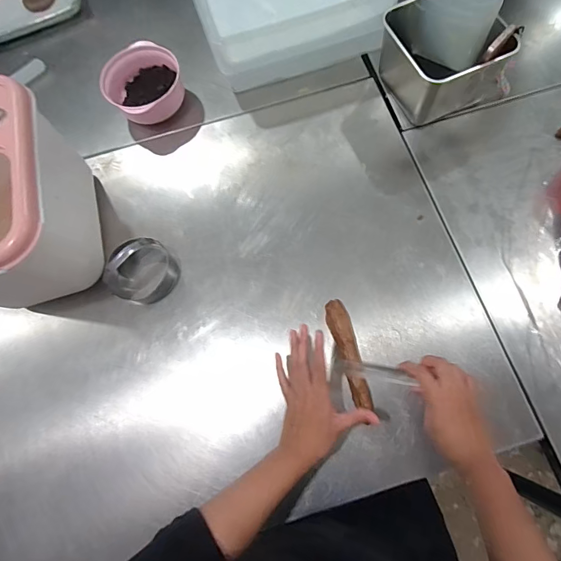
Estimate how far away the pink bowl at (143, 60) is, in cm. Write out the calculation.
Edges: (99, 86), (184, 86)
Actual size: about 16.1 cm
Size in pixels = 184 - 99 = 85 px
Focal length: about 380 px
Depth = focal length * actual size / size in pixels = 380 * 16.1 / 85 = 72.0 cm
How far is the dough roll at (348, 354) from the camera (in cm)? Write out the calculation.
Edges: (333, 300), (362, 408)
Actual size: about 16.8 cm
Size in pixels = sqrt((362 - 333)^2 + (408 - 300)^2) = 112 px
Depth = focal length * actual size / size in pixels = 380 * 16.8 / 112 = 57.0 cm
